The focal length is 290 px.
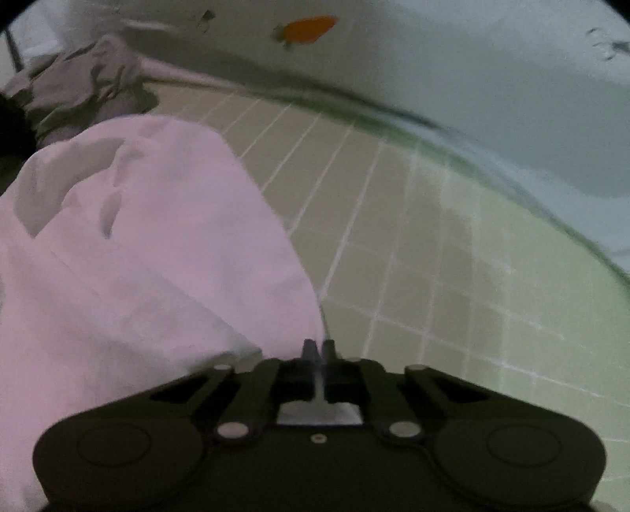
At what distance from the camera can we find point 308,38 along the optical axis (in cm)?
22.4

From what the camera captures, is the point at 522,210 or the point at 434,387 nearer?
the point at 434,387

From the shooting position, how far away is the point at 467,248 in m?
0.225

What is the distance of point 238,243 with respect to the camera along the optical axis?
19.1 cm

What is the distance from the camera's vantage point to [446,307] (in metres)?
0.193

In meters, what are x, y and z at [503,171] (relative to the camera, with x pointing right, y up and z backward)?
(0.209, 0.114, -0.275)

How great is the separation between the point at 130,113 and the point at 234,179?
0.191 m

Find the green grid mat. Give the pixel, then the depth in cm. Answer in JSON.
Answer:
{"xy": [452, 252], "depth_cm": 22.0}

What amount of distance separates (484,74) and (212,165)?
26.2 cm

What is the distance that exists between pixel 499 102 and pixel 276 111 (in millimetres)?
240

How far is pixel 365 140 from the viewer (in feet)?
0.926

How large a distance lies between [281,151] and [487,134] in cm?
21.5

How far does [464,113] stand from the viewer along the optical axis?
0.787ft

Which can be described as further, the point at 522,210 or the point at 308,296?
the point at 522,210

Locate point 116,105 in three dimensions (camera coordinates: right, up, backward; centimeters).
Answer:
(-23.8, 19.3, -23.6)

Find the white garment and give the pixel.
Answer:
(130, 244)

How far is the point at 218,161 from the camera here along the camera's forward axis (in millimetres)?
234

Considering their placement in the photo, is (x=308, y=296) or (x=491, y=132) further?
(x=491, y=132)

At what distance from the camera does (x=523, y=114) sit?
204mm
